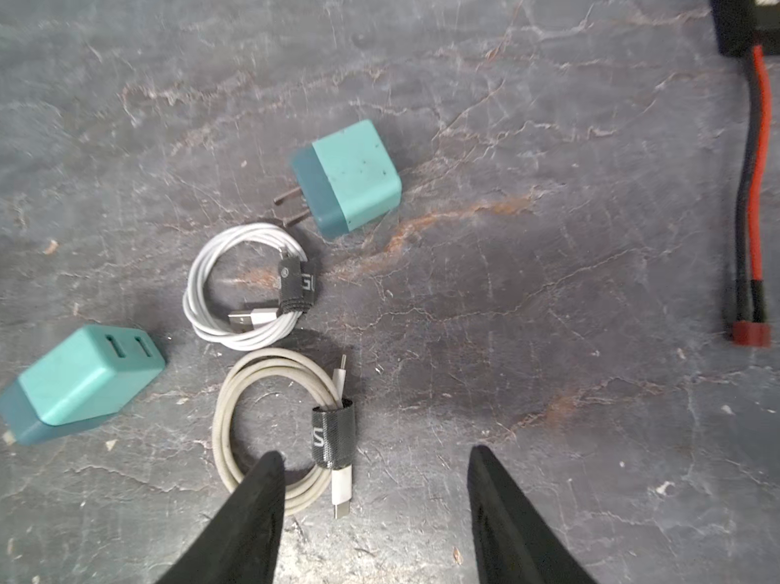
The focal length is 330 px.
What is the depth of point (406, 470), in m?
0.16
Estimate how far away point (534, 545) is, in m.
0.06
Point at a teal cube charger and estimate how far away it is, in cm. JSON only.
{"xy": [74, 389], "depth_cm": 13.9}
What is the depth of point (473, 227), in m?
0.18
